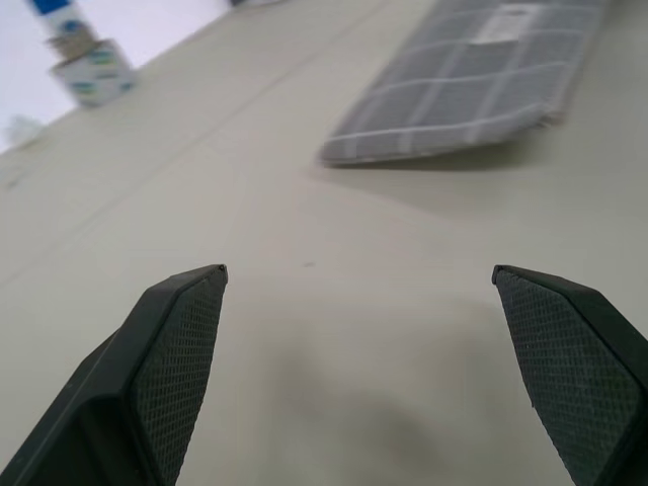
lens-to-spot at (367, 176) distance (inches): 8
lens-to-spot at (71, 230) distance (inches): 12
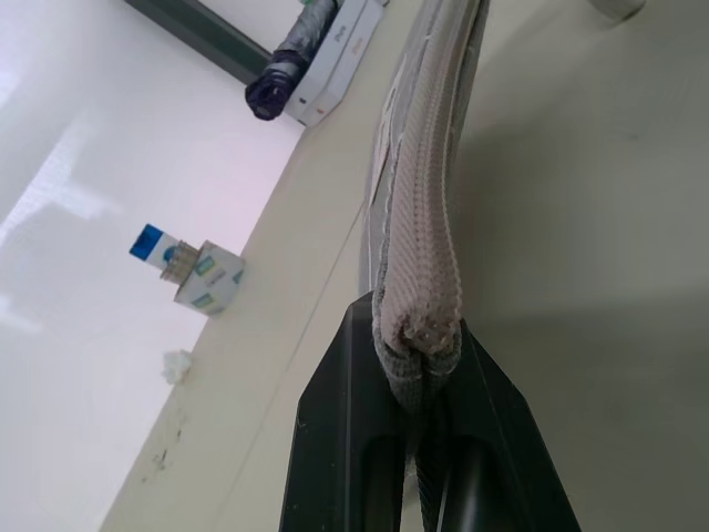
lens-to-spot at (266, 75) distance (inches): 22
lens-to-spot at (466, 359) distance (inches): 3
